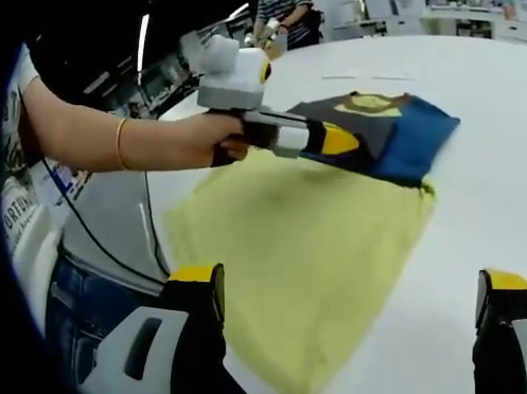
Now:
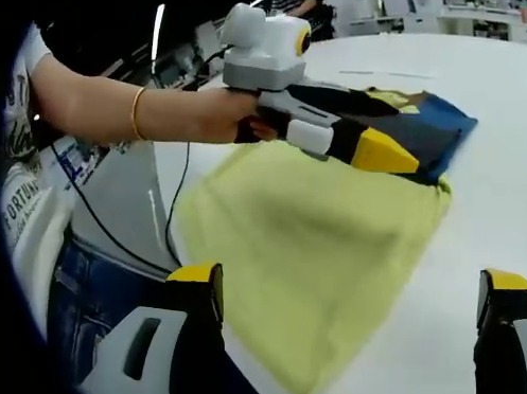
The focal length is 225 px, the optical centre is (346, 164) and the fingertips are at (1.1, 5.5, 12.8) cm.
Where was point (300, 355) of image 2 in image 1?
[295, 356]
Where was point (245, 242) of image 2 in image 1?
[234, 249]
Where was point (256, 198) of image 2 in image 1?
[243, 207]
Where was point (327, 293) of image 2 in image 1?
[318, 295]
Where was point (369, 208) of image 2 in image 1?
[353, 212]
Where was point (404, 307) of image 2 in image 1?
[396, 307]
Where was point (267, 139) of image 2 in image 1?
[243, 156]
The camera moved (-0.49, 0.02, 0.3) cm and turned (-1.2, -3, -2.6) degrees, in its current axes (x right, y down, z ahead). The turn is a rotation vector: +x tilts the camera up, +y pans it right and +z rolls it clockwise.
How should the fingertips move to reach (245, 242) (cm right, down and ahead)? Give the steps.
In image 1: (234, 249)
Lens distortion: too large to triangulate
Depth: about 22.4 cm
Right of the camera: about -11.3 cm
Down from the camera: about 8.7 cm
From the fingertips = (right, down, depth) - fingertips = (-11.3, 8.7, 22.4) - (1.1, 5.5, 12.8) = (-12.4, 3.2, 9.6) cm
Between the fingers? no
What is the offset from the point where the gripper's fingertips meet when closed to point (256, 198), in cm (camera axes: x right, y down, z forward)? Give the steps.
In image 1: (243, 207)
Lens distortion: small
Without the rotation = (243, 207) rotated by (1.2, 3, 2.6) degrees = (256, 197)
Shift in y = 197 - 198 = -1 px, too small to triangulate
Depth: about 27.7 cm
Right of the camera: about -11.9 cm
Down from the camera: about 4.5 cm
From the fingertips = (right, down, depth) - fingertips = (-11.9, 4.5, 27.7) - (1.1, 5.5, 12.8) = (-13.0, -1.0, 14.9) cm
Between the fingers? no
